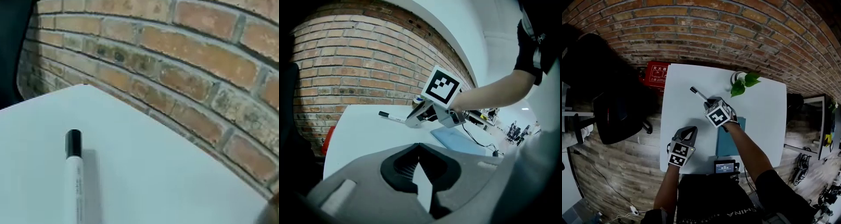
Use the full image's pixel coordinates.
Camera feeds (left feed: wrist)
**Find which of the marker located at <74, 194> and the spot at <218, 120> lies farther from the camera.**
the spot at <218, 120>

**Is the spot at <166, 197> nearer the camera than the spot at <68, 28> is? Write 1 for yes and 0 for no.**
1

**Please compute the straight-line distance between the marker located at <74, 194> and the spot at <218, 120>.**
~11.7 inches

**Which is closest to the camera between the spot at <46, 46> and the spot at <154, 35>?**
the spot at <154, 35>

